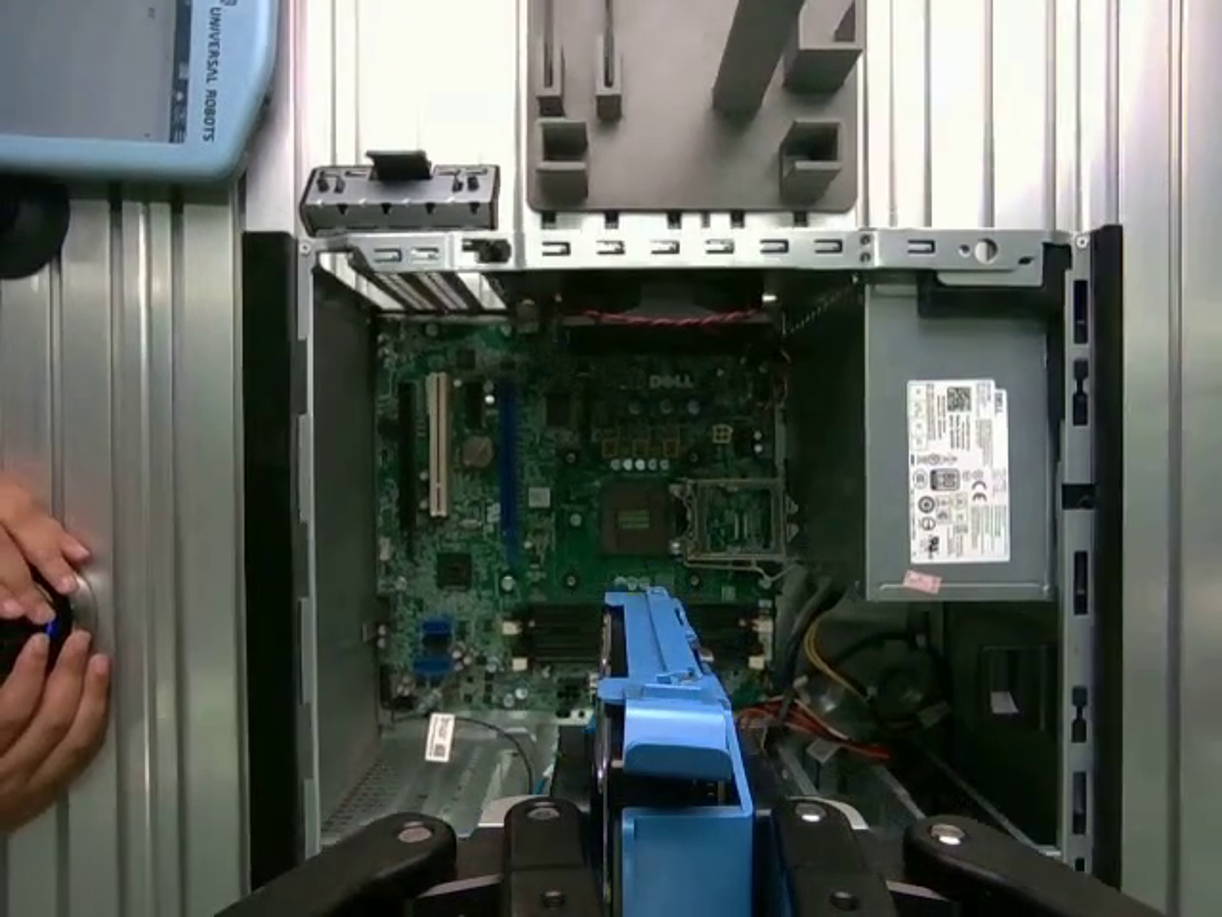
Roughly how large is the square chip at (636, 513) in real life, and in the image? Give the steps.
Physical size ≈ 4.4 cm
Opposite edges: (636, 482), (636, 554)
Apparent size = 554 − 482 = 72 px
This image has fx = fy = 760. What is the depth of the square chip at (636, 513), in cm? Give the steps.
Distance = focal length × physical size / apparent size = 760 × 4.4 / 72 = 46.4 cm
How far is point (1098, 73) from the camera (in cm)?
47.7
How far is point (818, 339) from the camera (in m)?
0.39
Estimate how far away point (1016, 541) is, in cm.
31.9
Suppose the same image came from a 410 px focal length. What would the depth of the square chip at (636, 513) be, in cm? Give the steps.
Distance = focal length × physical size / apparent size = 410 × 4.4 / 72 = 25.1 cm
